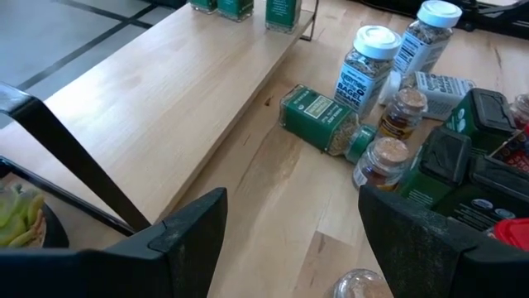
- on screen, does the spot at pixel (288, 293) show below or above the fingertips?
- below
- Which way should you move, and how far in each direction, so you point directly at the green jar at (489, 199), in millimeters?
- 161 millimeters right, then 49 millimeters down
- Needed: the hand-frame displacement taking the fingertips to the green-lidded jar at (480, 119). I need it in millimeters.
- 183 millimeters right, then 1 millimeter up, then 139 millimeters forward
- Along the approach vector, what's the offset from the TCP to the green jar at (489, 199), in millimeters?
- 83 millimeters
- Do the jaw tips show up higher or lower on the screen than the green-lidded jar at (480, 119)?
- lower
